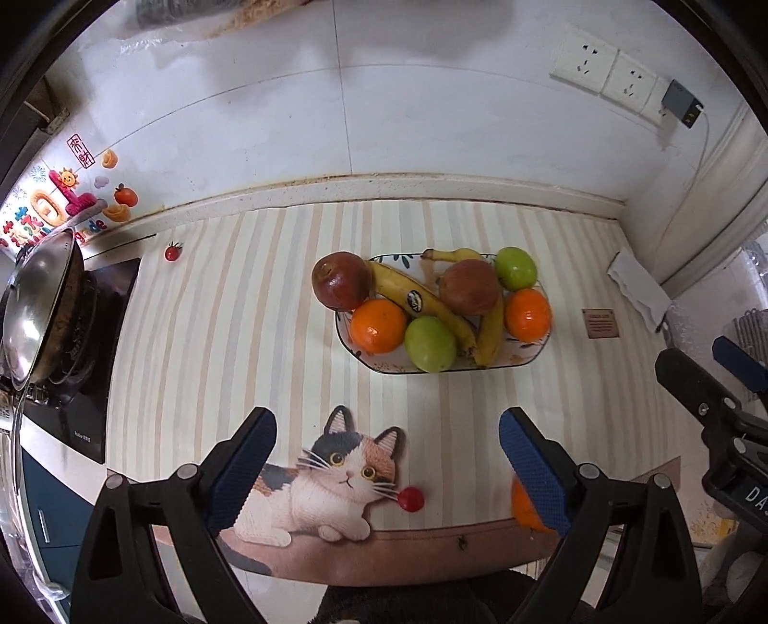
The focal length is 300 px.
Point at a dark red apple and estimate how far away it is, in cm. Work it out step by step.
Pixel: (342, 280)
Edges: (312, 281), (371, 281)
Span in pixels = 371 - 312 = 59 px
Physical span ~ 6.4 cm
Depth = focal length * physical span / span in pixels = 300 * 6.4 / 59 = 32.5 cm
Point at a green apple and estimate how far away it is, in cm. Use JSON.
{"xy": [516, 267], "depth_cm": 33.3}
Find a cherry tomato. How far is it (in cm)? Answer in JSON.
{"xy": [409, 499], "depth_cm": 27.6}
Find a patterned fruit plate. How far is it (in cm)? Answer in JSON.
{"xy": [513, 352], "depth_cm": 34.3}
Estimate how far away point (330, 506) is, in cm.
29.0
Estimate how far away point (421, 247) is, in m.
0.419
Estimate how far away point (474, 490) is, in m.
0.294
